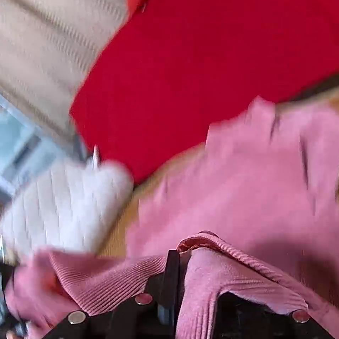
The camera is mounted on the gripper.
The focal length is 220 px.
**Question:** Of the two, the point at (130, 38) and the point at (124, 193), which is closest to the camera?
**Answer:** The point at (130, 38).

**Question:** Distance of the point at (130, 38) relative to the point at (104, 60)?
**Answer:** Around 159 millimetres.

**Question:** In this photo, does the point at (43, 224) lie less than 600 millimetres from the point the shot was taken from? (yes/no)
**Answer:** No.

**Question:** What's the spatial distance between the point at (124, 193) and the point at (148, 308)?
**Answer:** Around 682 millimetres.

